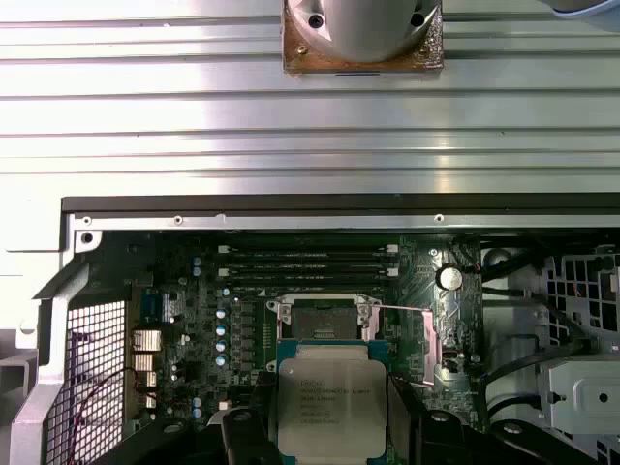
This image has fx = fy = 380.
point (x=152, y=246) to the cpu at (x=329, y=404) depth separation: 18.5 cm.
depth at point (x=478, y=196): 29.9 cm.
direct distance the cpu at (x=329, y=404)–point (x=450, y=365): 20.0 cm.
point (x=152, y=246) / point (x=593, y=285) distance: 36.9 cm.
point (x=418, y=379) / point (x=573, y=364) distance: 12.3 cm.
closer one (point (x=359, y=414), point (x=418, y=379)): Point (x=359, y=414).
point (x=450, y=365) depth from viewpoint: 30.9 cm.
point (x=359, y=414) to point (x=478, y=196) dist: 21.5 cm.
